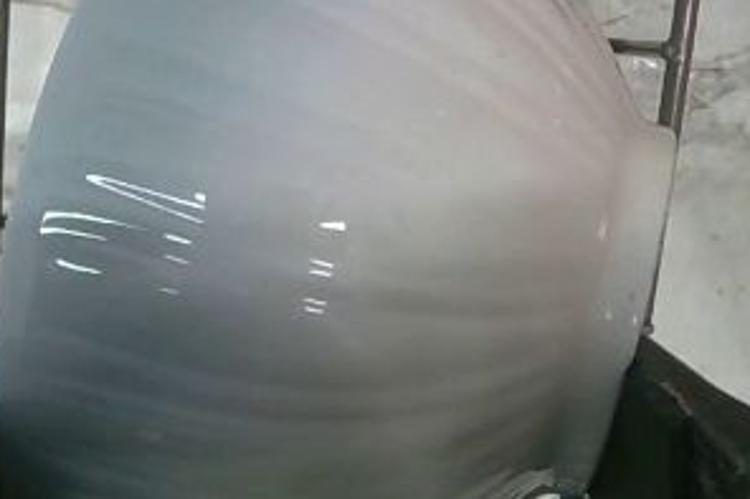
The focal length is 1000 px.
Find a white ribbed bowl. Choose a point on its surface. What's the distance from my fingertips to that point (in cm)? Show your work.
Where the fingertips would meet: pixel (338, 338), depth: about 14.9 cm
White ribbed bowl: pixel (320, 277), depth: about 9.8 cm
Forward = object depth - fingertip depth = 9.8 - 14.9 = -5.1 cm
Right of the fingertips: about 0.0 cm
Down from the fingertips: about -1.3 cm
Total distance = sqrt(forward^2 + right^2 + down^2) = sqrt((-5.1)^2 + 0.0^2 + (-1.3)^2) = 5.3 cm
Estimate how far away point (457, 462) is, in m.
0.111
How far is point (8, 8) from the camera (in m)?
0.274
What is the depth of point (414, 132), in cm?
10.3
